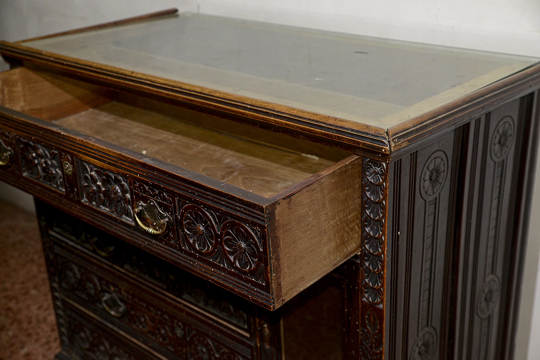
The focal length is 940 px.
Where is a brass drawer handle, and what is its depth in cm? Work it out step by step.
Location: (152, 217)
Edges: (137, 202), (166, 229)
Size in pixels = sqrt((166 - 137)^2 + (229 - 202)^2) = 40 px
Physical size ≈ 7.0 cm
Distance from the camera = focal length * physical size / size in pixels = 940 * 7.0 / 40 = 164.5 cm
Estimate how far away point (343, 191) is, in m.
1.552
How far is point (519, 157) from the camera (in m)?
1.818
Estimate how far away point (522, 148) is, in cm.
181.2
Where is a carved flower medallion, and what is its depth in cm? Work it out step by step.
Location: (241, 246)
Edges: (227, 221), (254, 272)
Size in pixels = sqrt((254 - 227)^2 + (272 - 221)^2) = 58 px
Physical size ≈ 9.5 cm
Distance from the camera = focal length * physical size / size in pixels = 940 * 9.5 / 58 = 154.0 cm
